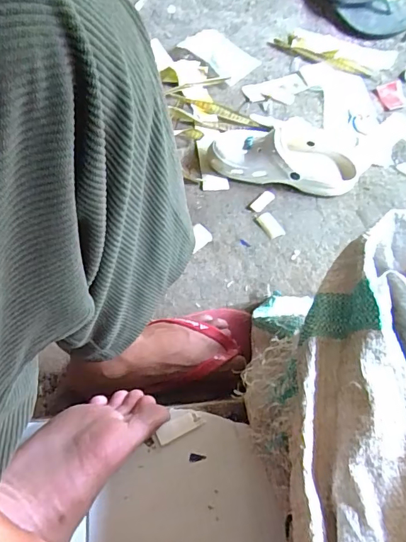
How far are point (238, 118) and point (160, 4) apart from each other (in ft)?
1.082

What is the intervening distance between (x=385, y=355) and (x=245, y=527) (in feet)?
0.750

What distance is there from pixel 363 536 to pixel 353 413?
77 mm

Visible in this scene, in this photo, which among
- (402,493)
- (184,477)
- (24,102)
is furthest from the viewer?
(184,477)

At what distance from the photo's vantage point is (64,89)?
0.175 metres

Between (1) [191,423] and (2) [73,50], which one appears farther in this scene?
(1) [191,423]

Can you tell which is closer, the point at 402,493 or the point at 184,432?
the point at 402,493

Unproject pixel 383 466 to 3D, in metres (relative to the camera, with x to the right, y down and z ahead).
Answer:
(0.125, 0.135, 0.319)

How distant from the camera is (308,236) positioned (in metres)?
0.710

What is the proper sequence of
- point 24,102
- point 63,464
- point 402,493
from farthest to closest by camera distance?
1. point 63,464
2. point 402,493
3. point 24,102

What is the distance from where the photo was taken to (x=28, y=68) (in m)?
0.163

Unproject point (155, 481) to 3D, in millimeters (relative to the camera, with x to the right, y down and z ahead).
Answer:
(-48, 209, 456)

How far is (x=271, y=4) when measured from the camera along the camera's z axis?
93.6 cm

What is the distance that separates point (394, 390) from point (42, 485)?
307 millimetres

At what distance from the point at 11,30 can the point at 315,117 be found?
760 millimetres

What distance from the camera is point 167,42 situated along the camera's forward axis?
92.7cm

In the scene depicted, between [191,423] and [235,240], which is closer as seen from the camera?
[191,423]

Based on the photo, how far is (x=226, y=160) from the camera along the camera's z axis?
737 millimetres

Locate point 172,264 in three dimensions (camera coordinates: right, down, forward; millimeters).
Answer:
(-30, -6, 444)

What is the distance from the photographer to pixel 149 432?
0.441m

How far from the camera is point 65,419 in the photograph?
44.8 centimetres

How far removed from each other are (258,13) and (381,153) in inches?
16.04

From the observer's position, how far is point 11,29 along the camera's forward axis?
0.155m
